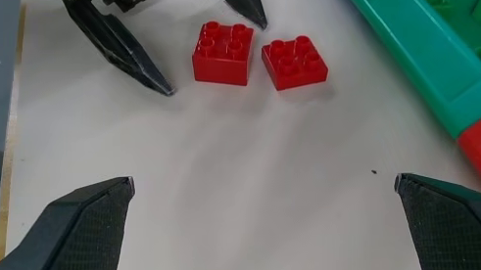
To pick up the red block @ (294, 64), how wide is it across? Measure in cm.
Around 3.3 cm across.
